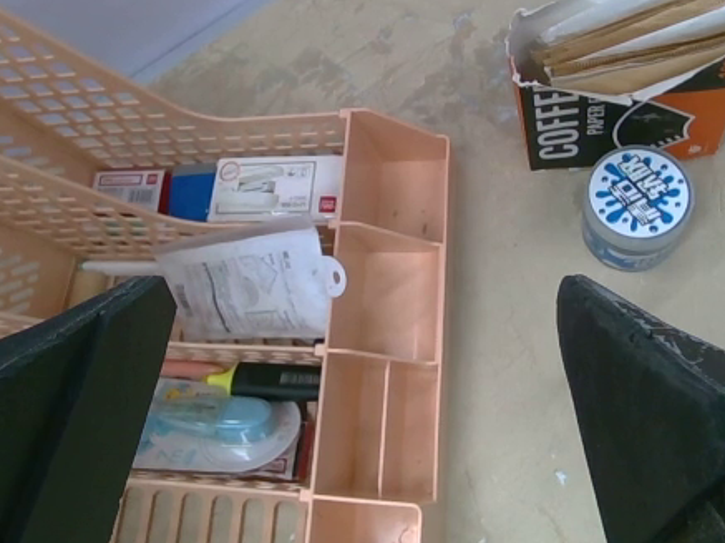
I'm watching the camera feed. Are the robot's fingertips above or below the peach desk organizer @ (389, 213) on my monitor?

below

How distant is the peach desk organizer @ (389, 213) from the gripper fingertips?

35.6 centimetres

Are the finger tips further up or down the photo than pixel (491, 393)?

up

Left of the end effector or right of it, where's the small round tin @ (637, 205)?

right

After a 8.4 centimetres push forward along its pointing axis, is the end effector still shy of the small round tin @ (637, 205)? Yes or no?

yes

